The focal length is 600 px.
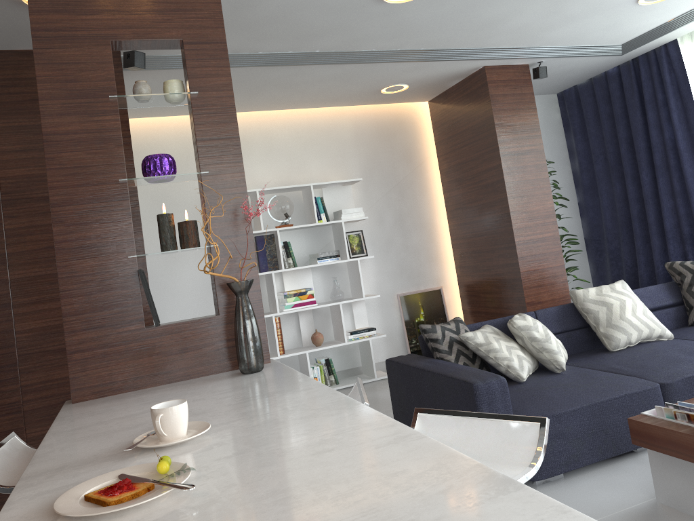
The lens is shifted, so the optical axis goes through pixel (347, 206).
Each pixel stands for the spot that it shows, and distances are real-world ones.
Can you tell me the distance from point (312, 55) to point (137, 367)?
2629 millimetres

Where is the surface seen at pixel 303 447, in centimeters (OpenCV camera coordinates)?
(-9, 49, 123)

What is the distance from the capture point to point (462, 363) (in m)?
3.30

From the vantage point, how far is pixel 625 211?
594cm

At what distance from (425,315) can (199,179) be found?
12.7ft

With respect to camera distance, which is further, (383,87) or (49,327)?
(383,87)

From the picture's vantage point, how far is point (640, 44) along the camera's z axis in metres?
5.13

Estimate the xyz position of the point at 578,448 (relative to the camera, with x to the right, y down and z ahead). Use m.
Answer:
(1.05, 1.09, 2.71)

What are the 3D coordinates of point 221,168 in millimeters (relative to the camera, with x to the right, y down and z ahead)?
(-507, -155, 2415)

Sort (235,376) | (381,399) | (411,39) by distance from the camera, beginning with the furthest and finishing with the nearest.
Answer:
(381,399) > (411,39) > (235,376)

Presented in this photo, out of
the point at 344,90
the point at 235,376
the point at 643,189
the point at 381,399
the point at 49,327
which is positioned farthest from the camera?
the point at 643,189

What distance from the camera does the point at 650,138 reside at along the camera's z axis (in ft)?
18.0

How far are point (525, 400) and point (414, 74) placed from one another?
2.98m

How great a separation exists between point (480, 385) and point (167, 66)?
9.20 feet

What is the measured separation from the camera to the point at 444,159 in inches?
232

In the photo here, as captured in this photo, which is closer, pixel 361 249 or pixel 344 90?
pixel 344 90

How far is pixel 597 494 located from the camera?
8.19 feet

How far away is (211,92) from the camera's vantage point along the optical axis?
244 cm

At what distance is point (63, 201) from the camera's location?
2.20 metres

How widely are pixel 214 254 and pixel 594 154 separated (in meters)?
4.96

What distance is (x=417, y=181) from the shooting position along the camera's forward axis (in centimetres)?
604

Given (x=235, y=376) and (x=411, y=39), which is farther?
(x=411, y=39)

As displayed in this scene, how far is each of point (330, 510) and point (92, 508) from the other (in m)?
0.43
